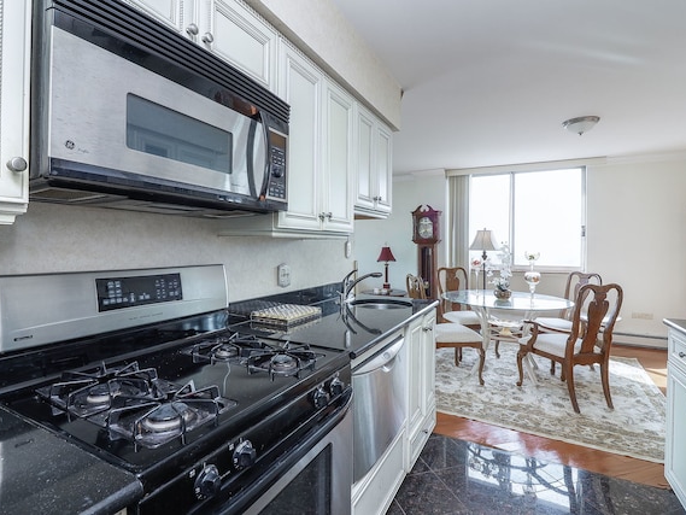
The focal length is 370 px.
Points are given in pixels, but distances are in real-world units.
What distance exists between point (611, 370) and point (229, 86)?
14.1ft

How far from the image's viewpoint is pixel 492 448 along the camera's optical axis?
228 centimetres

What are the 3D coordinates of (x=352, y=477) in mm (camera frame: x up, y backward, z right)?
(-764, -1289, 33)

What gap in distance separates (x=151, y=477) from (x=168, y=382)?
14.9 inches

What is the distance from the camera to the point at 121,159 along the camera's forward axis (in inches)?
32.9

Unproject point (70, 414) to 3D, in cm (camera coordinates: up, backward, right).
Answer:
(-32, -75, -56)

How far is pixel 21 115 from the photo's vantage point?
2.28 ft

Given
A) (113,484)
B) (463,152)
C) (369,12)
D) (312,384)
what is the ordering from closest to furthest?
(113,484), (312,384), (369,12), (463,152)

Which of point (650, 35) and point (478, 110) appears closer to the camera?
point (650, 35)

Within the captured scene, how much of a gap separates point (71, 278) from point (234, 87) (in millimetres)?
734

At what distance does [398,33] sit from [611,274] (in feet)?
14.3

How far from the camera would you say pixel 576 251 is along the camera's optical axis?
5.01 metres

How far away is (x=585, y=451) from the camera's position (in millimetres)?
2262

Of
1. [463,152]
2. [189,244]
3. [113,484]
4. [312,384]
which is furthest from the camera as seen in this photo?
[463,152]

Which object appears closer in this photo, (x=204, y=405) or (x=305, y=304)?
(x=204, y=405)

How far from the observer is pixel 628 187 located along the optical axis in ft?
15.3

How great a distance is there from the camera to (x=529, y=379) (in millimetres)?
3362

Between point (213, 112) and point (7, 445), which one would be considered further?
point (213, 112)

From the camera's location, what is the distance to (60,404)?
787 mm

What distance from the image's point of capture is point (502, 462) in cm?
214

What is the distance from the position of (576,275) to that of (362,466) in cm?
414

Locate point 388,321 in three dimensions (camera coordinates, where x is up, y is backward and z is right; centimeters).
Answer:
(-30, -175, 22)

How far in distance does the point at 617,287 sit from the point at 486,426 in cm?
146
